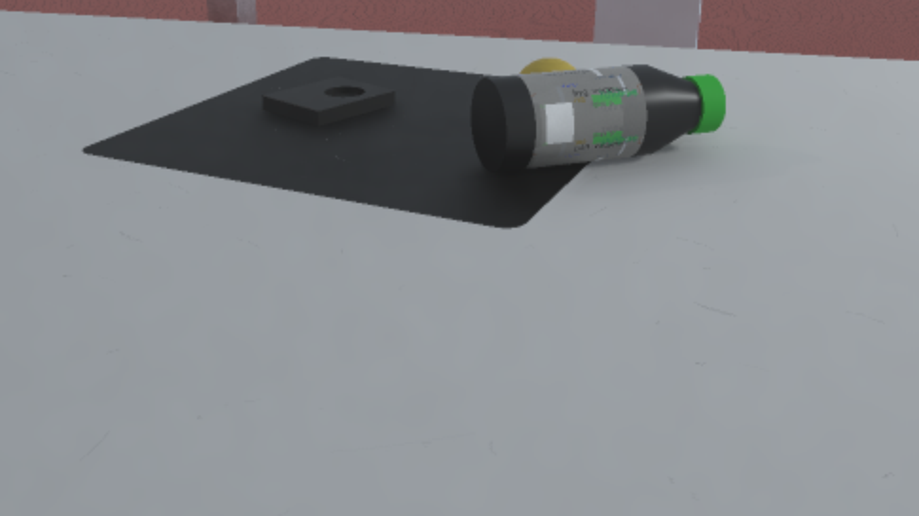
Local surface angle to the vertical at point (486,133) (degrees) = 0
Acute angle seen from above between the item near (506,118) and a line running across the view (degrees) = 21
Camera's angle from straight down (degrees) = 66
